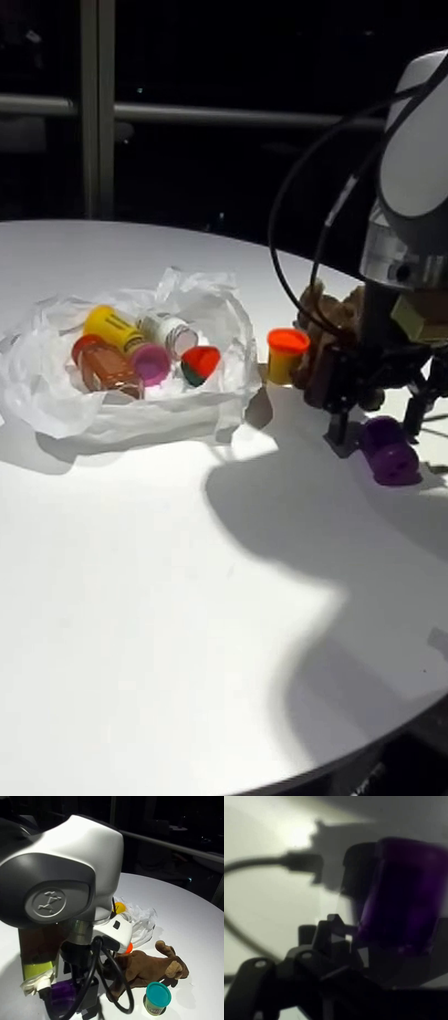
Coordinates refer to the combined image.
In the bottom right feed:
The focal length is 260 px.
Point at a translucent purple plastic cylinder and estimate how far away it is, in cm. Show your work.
Location: (404, 892)
Endpoints: (393, 949), (419, 841)
Size in pixels = √((419 - 393)² + (949 - 841)²) = 111 px
True size ≈ 5.8 cm
Depth = focal length × true size / size in pixels = 260 × 5.8 / 111 = 13.6 cm
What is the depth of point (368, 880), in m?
0.175
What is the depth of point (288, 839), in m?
0.169
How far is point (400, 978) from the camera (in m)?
0.189
